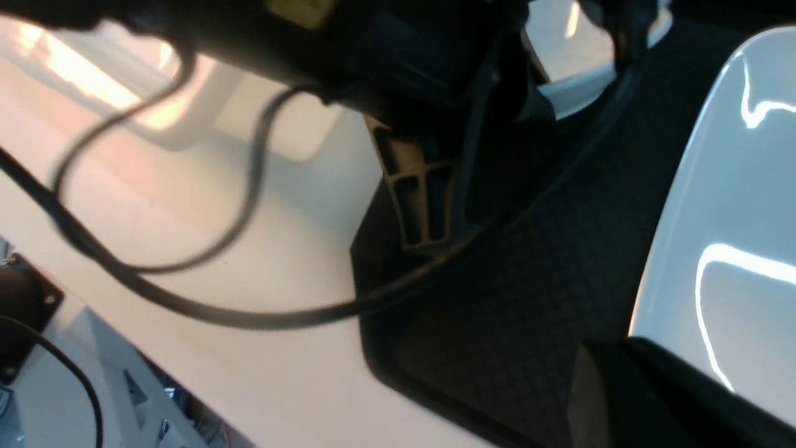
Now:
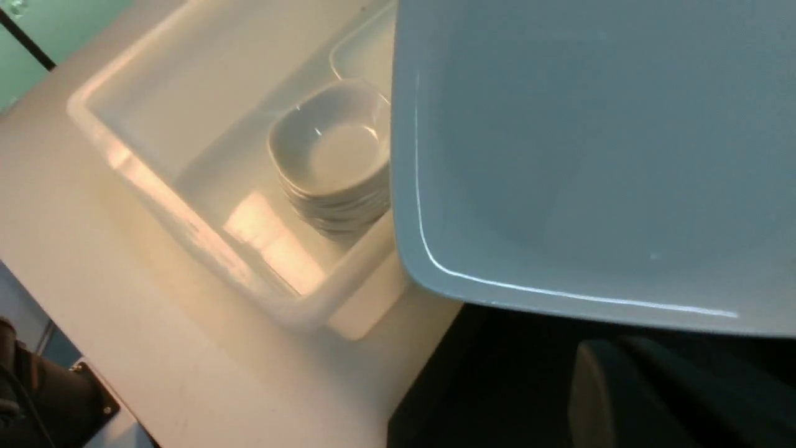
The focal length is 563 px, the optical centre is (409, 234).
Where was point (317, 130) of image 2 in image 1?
out of view
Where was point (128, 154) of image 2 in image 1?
out of view
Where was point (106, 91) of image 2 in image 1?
out of view
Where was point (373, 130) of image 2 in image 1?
out of view
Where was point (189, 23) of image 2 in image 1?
out of view
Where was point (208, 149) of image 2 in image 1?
out of view
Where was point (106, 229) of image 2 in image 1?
[19, 96]
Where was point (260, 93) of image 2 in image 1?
out of view
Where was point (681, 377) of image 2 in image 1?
on the gripper
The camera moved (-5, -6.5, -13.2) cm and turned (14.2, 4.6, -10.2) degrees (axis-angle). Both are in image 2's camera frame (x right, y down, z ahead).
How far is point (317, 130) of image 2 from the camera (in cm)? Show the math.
Match in image 1: out of view, so can't triangulate
Depth ≈ 56.8 cm
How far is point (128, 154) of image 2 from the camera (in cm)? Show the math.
Match in image 1: out of view, so can't triangulate
Depth ≈ 53.9 cm
